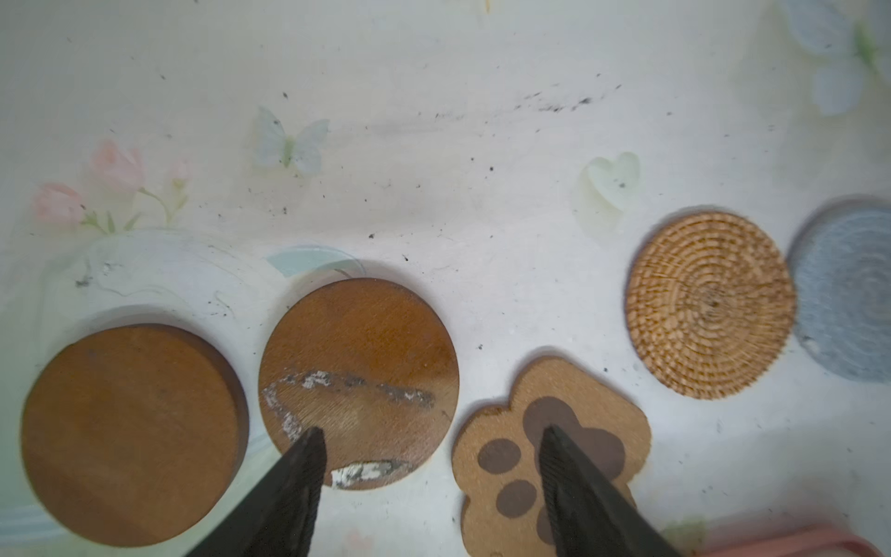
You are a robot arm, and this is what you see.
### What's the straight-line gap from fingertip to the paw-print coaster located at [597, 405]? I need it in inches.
The gap is 5.4 in.

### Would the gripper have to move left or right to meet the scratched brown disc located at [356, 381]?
For the scratched brown disc located at [356, 381], it's left.

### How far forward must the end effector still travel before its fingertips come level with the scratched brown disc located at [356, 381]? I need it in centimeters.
About 6.7 cm along the axis.

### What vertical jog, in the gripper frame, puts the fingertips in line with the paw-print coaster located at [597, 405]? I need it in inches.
The up/down move of the end effector in its own frame that lines it up with the paw-print coaster located at [597, 405] is 2.5 in down.

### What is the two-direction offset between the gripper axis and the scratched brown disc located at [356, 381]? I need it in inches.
The alignment correction needed for the scratched brown disc located at [356, 381] in the gripper's own frame is 1.6 in to the left and 1.6 in down.

